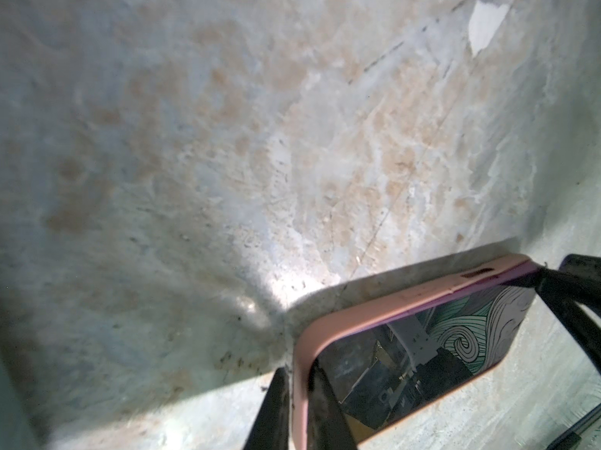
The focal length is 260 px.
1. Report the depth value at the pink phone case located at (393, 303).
10.6 cm
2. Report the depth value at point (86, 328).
6.7 cm
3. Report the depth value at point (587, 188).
16.7 cm
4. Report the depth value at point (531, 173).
13.5 cm
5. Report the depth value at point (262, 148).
7.3 cm
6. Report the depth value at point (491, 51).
9.9 cm
